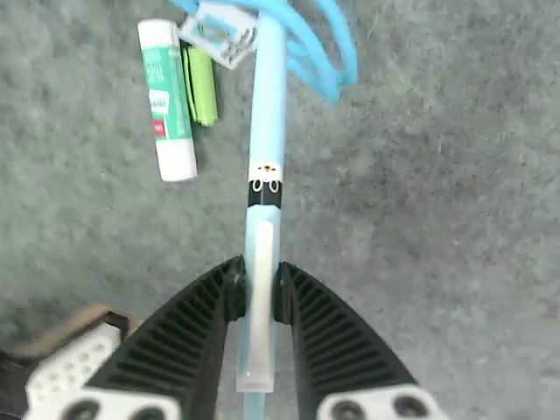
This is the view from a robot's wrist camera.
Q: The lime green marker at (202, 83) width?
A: 0.016 m
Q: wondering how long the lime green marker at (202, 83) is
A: 0.042 m
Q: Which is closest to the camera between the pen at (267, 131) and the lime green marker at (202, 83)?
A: The pen
